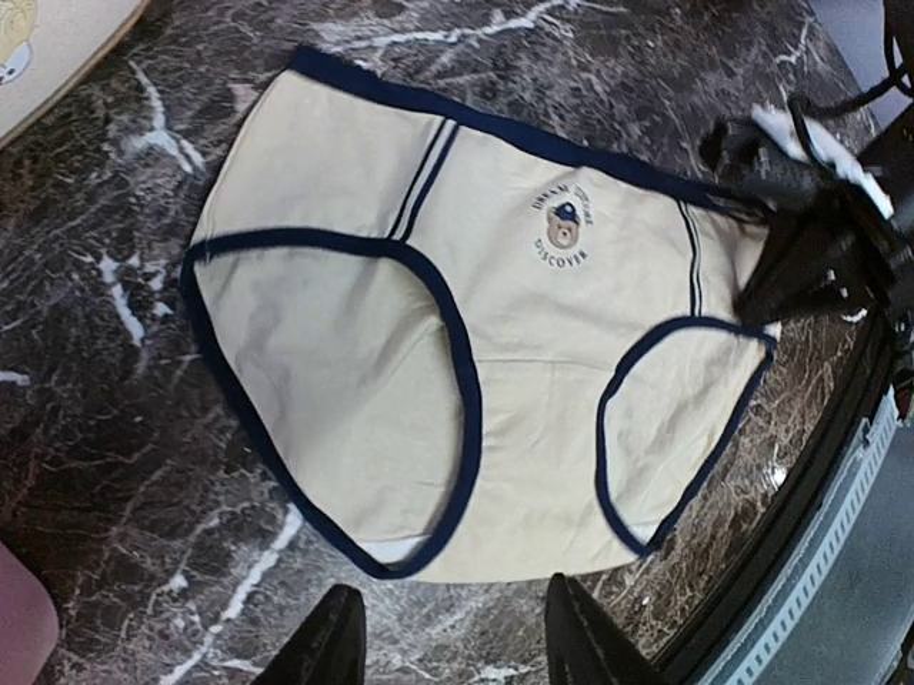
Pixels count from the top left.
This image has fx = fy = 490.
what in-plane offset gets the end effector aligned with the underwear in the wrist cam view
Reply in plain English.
Correction is 0.3 inches right and 0.3 inches up.
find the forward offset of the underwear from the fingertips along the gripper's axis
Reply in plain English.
Looks like 4.9 inches.
